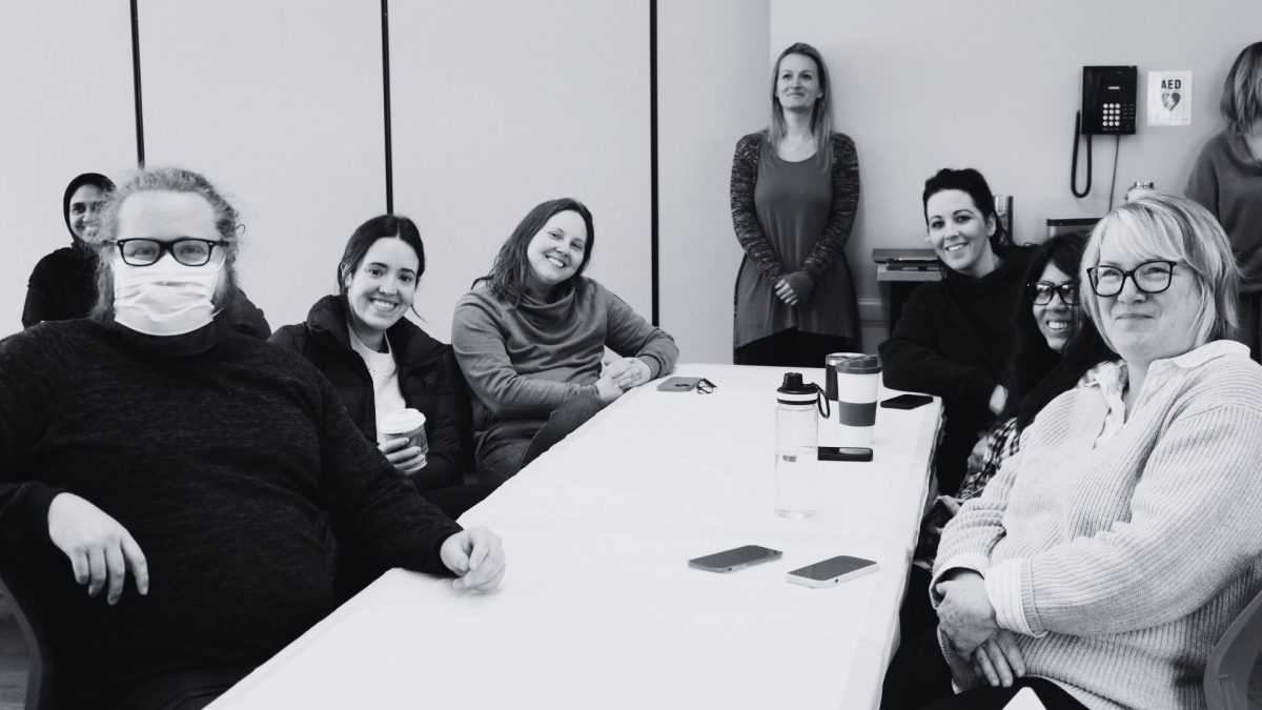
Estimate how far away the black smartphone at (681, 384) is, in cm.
299.6
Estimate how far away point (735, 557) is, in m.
1.494
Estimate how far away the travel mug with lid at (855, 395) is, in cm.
216.8
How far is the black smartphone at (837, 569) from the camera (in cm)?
144.0
